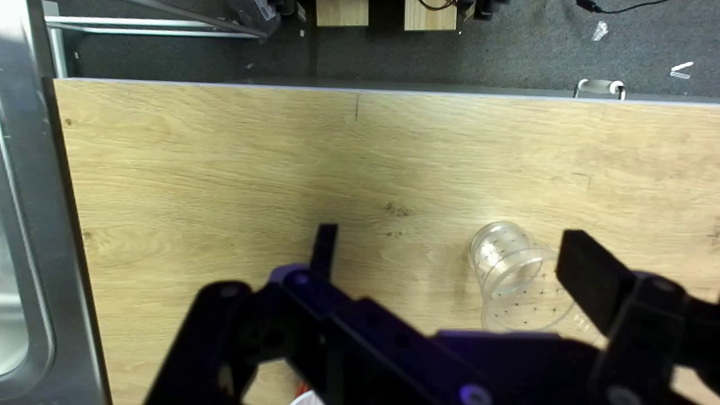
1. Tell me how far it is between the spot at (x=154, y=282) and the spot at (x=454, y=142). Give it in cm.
36.2 cm
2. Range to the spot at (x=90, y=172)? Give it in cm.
42.6 cm
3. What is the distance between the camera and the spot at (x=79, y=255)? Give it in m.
0.463 m
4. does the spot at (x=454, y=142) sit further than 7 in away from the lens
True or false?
true
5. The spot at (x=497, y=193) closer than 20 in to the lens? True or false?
true
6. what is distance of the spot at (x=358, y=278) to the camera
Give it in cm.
45.8 cm
